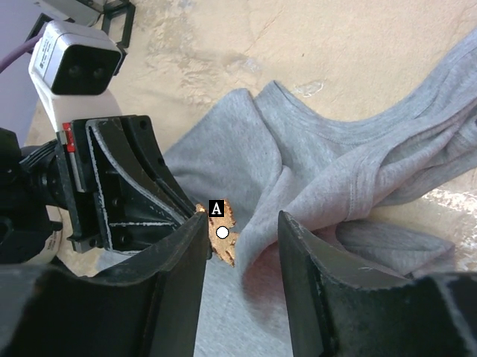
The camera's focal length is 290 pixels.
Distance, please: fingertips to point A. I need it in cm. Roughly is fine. About 5 cm from point A.
